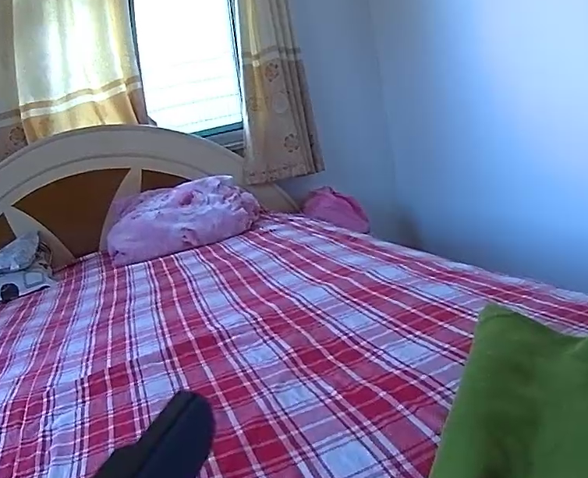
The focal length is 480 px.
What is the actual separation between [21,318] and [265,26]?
1.534 m

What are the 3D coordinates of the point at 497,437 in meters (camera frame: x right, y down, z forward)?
(0.155, 0.159, 0.331)

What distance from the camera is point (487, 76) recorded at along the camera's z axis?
1718mm

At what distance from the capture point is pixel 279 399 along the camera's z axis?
22.01 inches

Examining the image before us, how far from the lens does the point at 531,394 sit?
372 millimetres

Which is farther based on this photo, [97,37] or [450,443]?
[97,37]

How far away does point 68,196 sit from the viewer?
1867mm

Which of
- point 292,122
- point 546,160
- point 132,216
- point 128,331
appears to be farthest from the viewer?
point 292,122

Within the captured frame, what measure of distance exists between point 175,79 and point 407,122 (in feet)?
3.737

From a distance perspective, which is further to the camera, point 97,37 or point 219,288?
point 97,37

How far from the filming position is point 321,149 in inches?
89.32

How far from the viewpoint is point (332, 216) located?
199.6cm

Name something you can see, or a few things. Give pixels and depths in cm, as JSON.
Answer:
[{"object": "folded green knit garment", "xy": [540, 427], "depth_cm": 33.7}, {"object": "red plaid bed", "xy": [267, 373], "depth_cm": 64.1}, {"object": "headboard", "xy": [56, 178], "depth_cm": 183.9}]

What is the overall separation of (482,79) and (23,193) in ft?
6.412

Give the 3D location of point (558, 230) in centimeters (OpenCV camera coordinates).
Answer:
(97.2, -3.9, 157.9)

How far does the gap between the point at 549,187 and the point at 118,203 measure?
172.1 cm

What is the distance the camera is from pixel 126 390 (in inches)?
26.88

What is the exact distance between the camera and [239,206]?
1.705 meters
